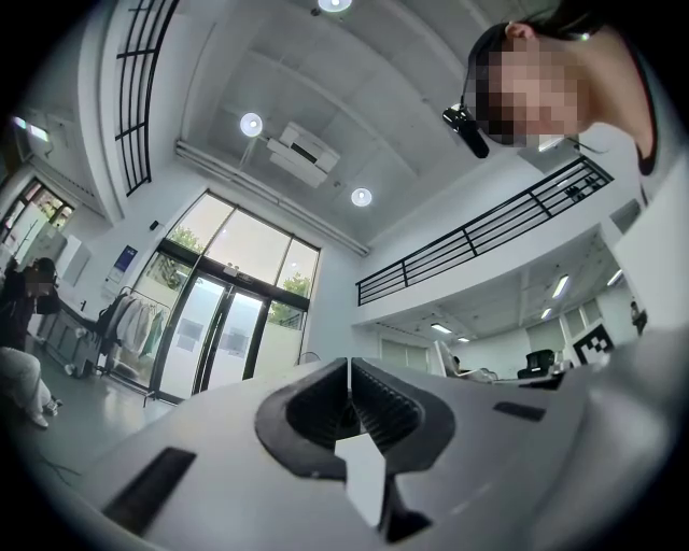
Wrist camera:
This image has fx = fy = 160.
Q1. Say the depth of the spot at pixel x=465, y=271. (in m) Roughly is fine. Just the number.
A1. 2.6

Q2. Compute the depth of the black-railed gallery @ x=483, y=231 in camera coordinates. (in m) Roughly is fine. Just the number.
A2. 2.7

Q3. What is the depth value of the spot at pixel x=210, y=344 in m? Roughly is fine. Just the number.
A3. 2.3

